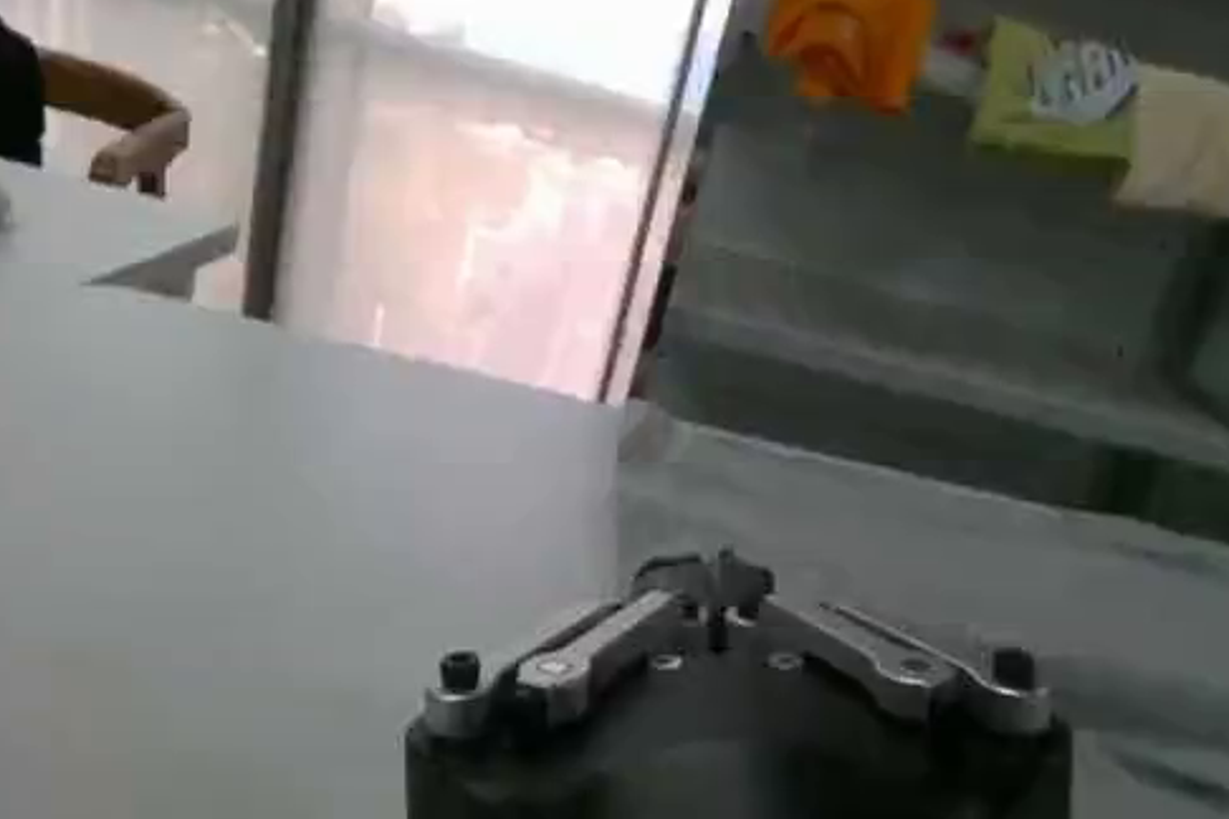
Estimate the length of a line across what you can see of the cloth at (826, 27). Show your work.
Physical span ≈ 17.9 cm
Edges: (771, 14), (923, 52)
Span in pixels = sqrt((923 - 771)^2 + (52 - 14)^2) = 157 px
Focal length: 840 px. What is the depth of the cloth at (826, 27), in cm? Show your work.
Depth = focal length * physical span / span in pixels = 840 * 17.9 / 157 = 95.8 cm
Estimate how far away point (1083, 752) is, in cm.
30.5
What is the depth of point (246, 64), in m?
1.532
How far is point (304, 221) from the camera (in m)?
1.605
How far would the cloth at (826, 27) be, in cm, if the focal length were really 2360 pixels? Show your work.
Depth = focal length * physical span / span in pixels = 2360 * 17.9 / 157 = 269.1 cm
